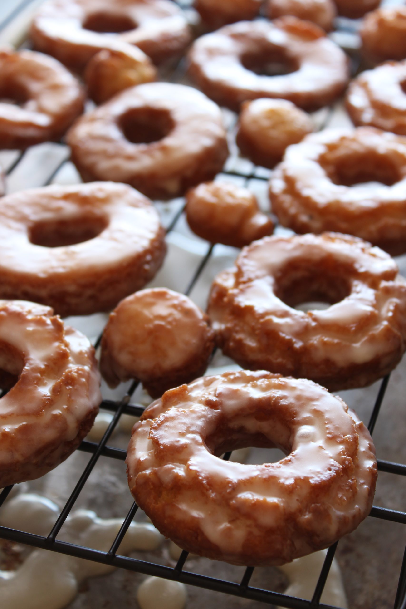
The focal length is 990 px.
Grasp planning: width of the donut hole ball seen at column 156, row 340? 3.7 cm.
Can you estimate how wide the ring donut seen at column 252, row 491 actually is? 7.8 cm.
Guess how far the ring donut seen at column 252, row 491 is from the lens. 30.5 cm.
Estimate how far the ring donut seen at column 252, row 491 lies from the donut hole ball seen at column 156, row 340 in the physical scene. 7.5 cm.
